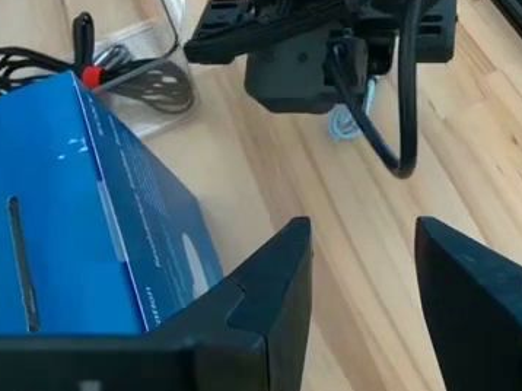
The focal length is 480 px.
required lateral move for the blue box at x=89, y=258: left
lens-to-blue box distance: 7 in
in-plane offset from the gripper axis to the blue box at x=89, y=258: 4 in left and 2 in down
